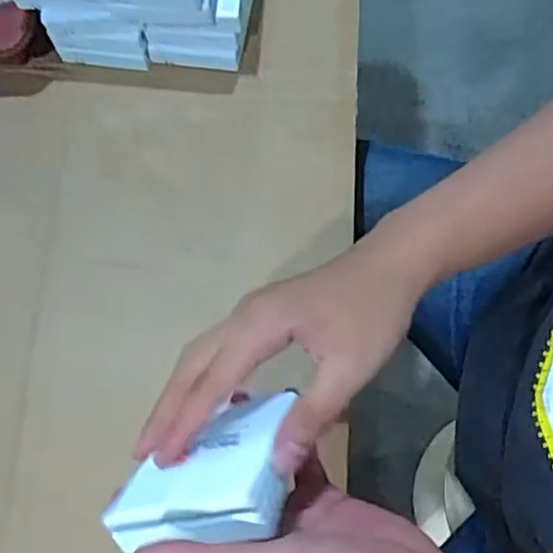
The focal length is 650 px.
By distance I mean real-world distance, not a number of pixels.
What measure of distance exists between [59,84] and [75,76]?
1.7cm

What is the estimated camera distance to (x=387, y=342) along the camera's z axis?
1.119 feet

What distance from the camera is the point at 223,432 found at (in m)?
0.347

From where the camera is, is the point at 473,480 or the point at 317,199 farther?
the point at 317,199

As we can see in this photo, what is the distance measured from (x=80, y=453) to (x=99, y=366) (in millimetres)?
81

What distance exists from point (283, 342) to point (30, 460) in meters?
0.365

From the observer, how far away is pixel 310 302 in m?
0.342

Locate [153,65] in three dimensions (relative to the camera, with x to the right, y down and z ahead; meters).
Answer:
(-0.113, -0.196, 0.643)

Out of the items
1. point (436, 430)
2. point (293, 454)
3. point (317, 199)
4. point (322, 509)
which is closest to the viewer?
point (293, 454)

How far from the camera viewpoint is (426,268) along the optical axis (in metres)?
0.358

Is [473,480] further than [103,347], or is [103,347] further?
[103,347]

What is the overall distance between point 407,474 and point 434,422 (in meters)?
0.114

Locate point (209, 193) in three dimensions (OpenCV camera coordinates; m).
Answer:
(-0.059, -0.073, 0.599)

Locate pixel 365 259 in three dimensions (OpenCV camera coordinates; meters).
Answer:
(0.050, -0.009, 0.364)

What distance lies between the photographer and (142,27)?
603 millimetres

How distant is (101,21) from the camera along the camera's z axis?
0.597 m

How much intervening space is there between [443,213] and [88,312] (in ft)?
1.189

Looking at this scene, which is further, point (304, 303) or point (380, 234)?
point (380, 234)

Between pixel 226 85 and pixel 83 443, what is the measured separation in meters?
0.355

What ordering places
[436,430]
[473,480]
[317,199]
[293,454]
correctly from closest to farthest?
[293,454] → [473,480] → [317,199] → [436,430]

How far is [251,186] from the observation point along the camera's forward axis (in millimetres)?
600

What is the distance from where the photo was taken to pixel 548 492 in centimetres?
32.9

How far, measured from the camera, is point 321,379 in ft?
1.072
